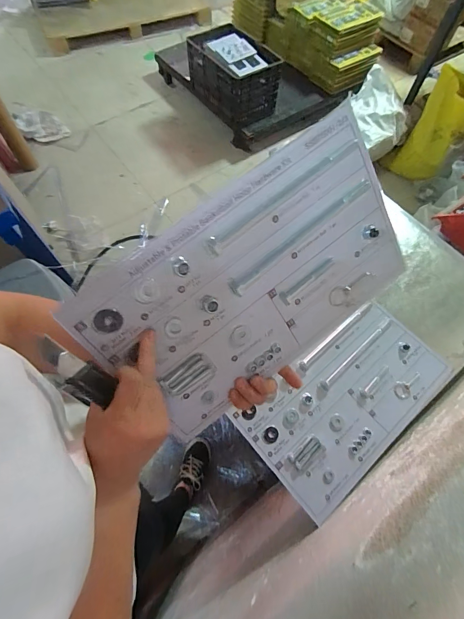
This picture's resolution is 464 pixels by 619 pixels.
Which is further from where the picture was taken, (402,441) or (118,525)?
(402,441)

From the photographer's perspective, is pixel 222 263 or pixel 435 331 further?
pixel 435 331

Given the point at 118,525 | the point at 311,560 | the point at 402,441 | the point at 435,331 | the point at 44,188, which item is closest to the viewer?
the point at 118,525

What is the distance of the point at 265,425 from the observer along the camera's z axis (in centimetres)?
60.7

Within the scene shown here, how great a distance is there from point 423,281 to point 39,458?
0.827 metres

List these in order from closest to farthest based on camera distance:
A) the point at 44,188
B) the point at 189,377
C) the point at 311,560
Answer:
the point at 189,377
the point at 311,560
the point at 44,188

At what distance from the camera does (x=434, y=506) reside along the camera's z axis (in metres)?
0.366

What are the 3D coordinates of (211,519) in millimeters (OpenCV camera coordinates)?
(-78, 818, 1274)

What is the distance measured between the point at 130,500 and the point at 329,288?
0.347m

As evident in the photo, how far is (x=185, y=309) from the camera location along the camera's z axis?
384 millimetres

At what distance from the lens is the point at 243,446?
4.805 feet

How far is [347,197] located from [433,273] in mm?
513

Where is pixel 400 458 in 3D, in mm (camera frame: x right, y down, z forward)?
(284, 251, 553)

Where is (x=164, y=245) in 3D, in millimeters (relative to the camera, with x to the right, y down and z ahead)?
(-74, -69, 356)

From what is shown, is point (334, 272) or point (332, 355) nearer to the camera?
point (334, 272)

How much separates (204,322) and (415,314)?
1.839 feet

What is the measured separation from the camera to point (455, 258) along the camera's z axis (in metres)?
0.836

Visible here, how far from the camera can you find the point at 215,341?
1.339 feet

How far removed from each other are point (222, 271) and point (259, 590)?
487 mm

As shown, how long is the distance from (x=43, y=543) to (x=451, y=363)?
0.755 meters

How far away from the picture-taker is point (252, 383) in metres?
0.448

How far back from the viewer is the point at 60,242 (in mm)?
1875

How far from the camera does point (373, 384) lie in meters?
0.650
